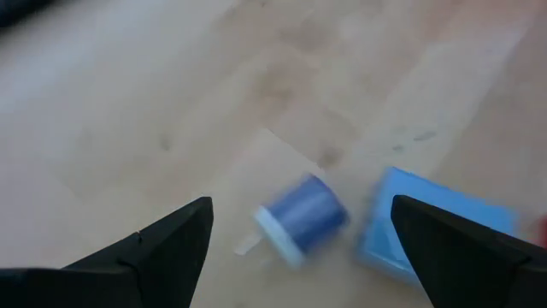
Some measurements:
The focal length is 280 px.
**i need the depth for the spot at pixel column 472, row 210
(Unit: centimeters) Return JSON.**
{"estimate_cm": 12.0}

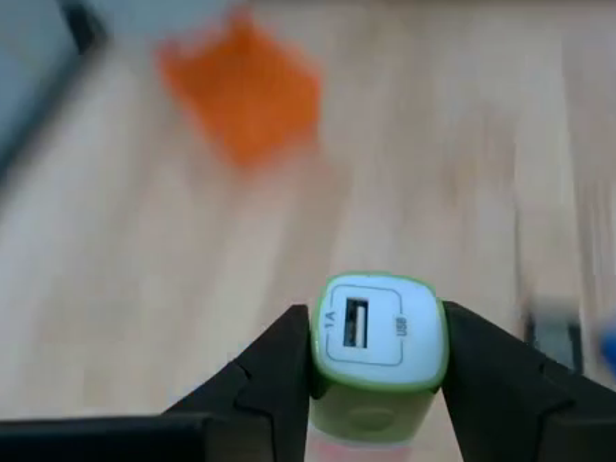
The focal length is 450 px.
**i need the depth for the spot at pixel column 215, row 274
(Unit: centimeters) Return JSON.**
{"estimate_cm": 37.1}

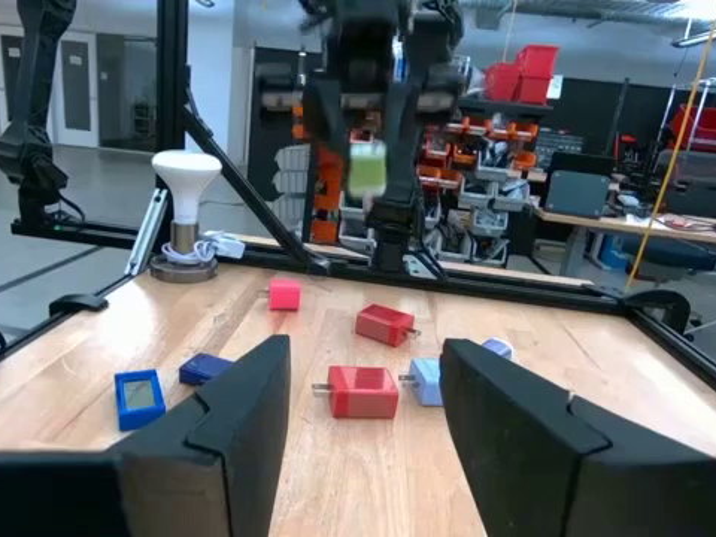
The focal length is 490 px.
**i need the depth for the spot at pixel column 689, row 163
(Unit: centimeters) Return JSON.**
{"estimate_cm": 310.6}

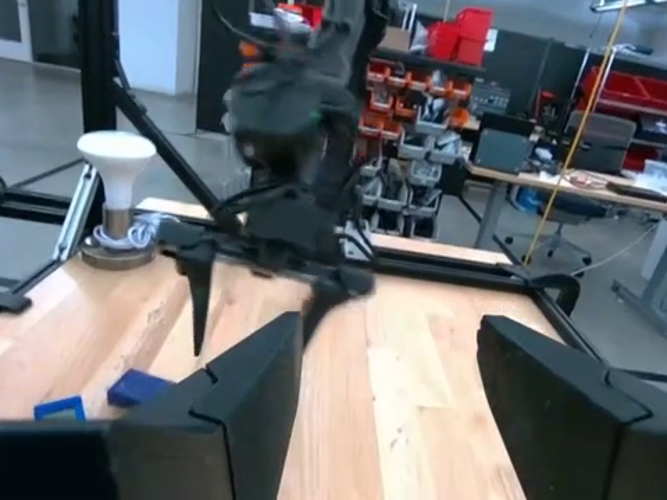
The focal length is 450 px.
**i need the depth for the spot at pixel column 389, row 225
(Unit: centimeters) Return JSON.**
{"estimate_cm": 244.2}

